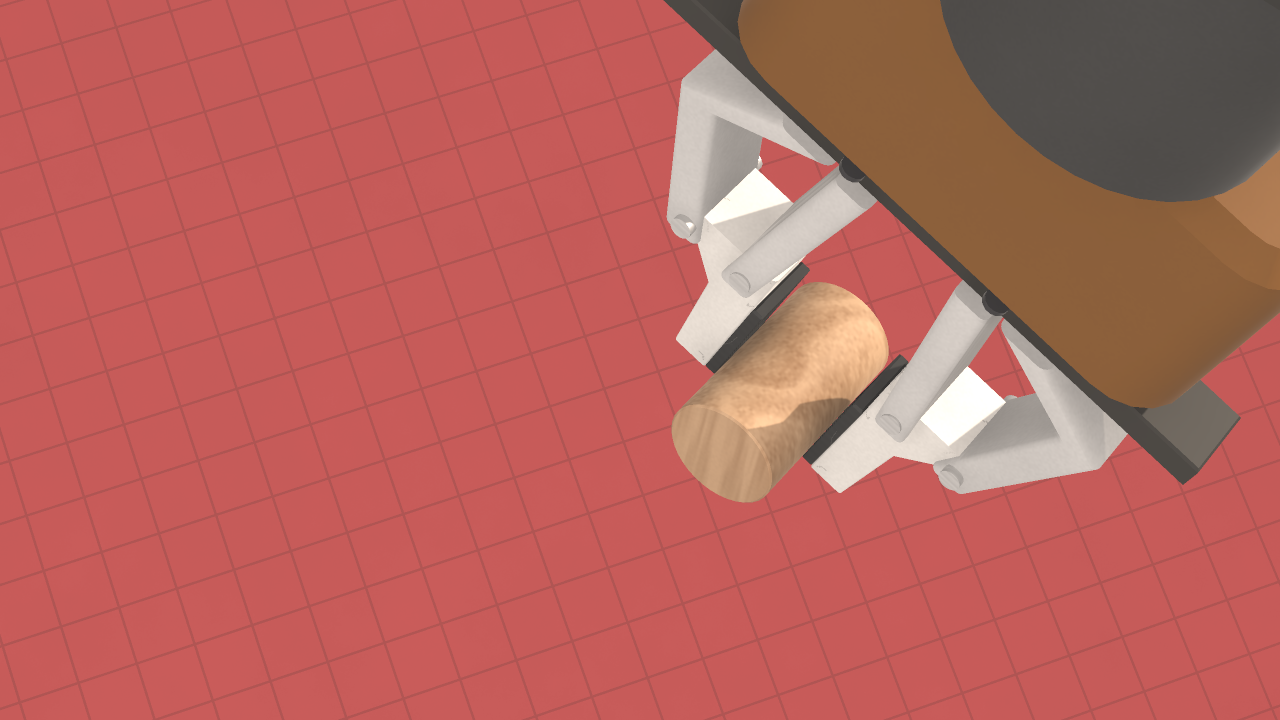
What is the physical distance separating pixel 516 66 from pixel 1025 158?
3.625 feet

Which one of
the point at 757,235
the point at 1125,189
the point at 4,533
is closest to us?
the point at 1125,189

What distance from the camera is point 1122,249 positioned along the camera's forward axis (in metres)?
0.465

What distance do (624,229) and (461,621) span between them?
0.756ft

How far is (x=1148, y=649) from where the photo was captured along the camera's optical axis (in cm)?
149.8

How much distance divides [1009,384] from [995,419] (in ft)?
3.294

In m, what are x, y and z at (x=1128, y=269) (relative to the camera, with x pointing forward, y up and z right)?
(0.467, 0.015, 0.080)

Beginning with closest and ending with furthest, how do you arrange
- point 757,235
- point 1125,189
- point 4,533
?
point 1125,189
point 757,235
point 4,533

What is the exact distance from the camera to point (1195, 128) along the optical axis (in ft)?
1.396

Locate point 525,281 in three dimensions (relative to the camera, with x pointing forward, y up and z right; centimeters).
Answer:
(152.3, 4.2, -6.1)

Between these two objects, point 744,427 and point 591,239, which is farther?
point 591,239

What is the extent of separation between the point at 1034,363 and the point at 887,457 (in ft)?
0.169

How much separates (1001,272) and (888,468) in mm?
1032

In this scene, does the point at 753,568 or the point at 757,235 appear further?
the point at 753,568

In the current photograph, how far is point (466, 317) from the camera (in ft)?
4.970

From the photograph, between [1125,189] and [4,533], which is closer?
[1125,189]

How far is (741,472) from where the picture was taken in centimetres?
55.1

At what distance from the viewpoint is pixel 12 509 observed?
146.6 centimetres

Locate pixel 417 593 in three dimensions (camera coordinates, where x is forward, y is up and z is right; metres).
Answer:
(1.472, -0.120, -0.115)

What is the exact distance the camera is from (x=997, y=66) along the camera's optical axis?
0.435 m

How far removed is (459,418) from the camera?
149.9 cm

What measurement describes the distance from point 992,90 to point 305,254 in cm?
110.3

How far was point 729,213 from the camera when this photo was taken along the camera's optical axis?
536 mm
